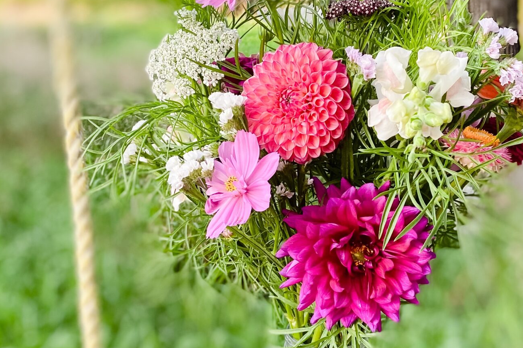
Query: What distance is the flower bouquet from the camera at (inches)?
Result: ~30.6 inches
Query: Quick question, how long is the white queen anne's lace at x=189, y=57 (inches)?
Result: ~2.6 inches
